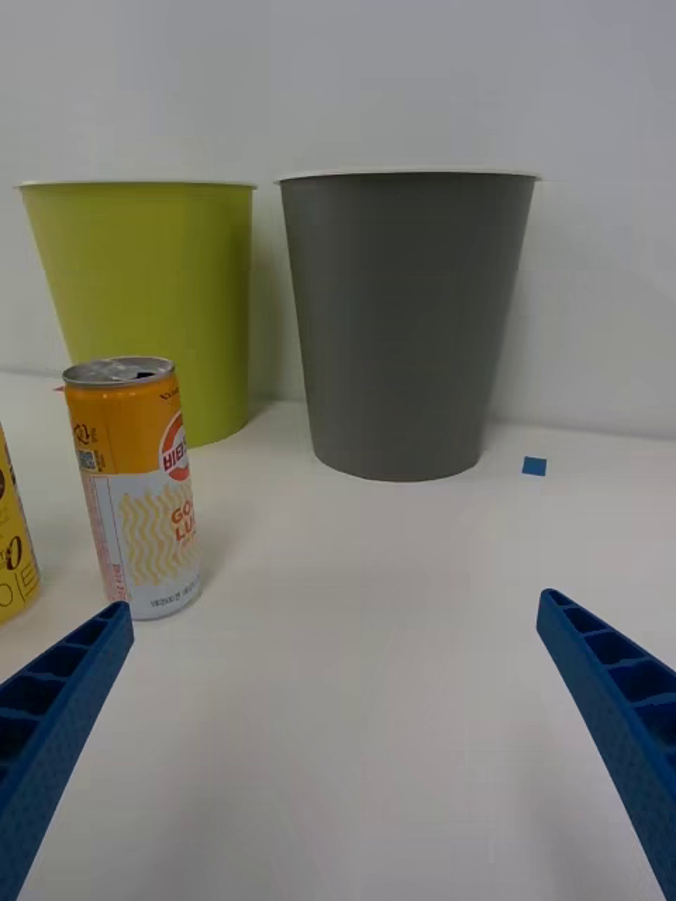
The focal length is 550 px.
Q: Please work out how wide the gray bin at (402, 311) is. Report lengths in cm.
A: The gray bin at (402, 311): about 16.3 cm.
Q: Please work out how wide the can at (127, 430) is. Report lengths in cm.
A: The can at (127, 430): about 5.0 cm.
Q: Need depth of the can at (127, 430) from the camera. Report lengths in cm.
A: It's 25.4 cm away.
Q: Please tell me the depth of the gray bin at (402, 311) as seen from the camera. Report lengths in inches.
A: I'd estimate 15.5 in.
